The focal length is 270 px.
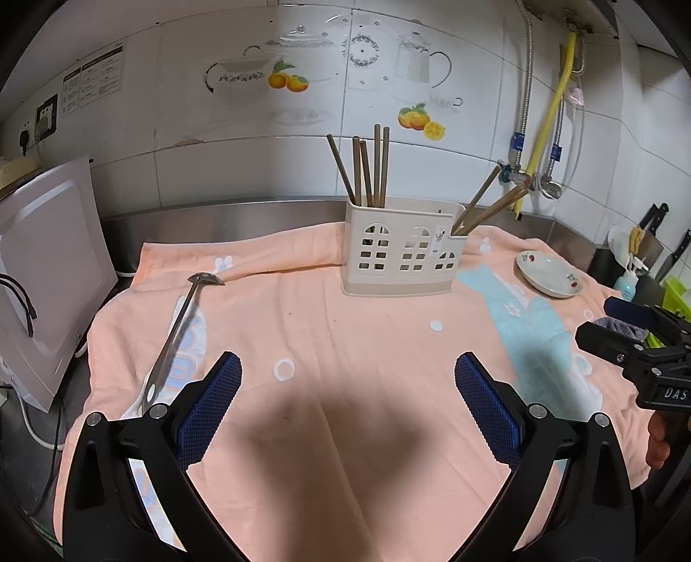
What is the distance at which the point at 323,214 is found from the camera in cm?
44.8

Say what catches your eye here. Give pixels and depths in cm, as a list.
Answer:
- cream utensil holder [399,247]: 37.1 cm
- ladle [172,334]: 27.8 cm
- peach towel [345,337]: 33.4 cm
- chopsticks [366,173]: 29.4 cm

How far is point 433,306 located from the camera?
0.407m

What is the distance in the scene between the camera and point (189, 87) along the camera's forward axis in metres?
0.287

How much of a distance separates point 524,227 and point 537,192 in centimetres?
11.2

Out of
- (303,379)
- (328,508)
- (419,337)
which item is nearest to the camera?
(328,508)

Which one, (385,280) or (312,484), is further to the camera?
(385,280)

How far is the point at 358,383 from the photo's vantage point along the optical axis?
27.7cm

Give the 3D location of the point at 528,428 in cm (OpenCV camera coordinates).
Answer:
(5.6, 4.6, 5.8)

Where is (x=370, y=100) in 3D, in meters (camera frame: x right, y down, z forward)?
(0.038, -0.301, 0.376)

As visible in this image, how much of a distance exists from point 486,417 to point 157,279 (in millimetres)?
459

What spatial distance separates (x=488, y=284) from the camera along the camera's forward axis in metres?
0.476

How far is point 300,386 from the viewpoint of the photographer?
0.265 m

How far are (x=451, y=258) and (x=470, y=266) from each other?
0.156 metres

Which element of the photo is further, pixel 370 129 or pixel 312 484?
pixel 370 129

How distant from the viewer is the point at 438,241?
377 millimetres

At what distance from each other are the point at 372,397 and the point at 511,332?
0.257 m

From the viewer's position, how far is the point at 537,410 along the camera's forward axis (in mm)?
62
